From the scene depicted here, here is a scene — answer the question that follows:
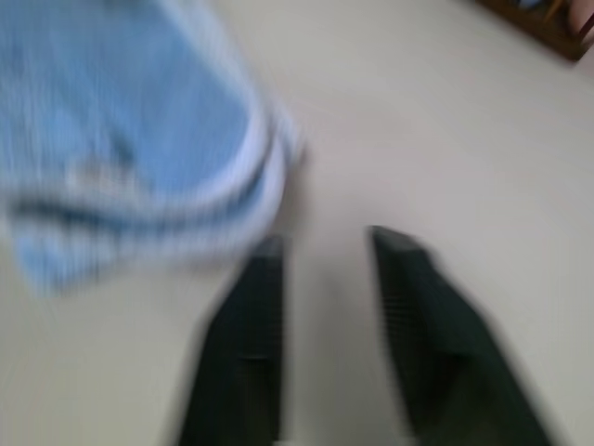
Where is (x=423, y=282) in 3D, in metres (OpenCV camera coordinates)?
(0.025, 0.012, 0.070)

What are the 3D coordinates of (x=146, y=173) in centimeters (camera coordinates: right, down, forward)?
(-5.8, -1.9, 14.4)

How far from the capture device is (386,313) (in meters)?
0.087

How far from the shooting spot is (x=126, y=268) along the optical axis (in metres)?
0.140

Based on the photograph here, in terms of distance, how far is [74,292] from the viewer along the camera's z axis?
0.136m

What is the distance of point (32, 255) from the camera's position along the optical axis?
138 millimetres

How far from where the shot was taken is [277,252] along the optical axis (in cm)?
8.4

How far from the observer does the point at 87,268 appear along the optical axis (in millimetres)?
138

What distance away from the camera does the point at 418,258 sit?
0.077 m

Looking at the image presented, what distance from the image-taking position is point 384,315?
8.9 cm

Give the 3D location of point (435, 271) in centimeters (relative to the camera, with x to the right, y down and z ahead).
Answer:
(2.9, 1.0, 7.3)

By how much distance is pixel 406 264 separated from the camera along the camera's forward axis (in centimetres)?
7.5
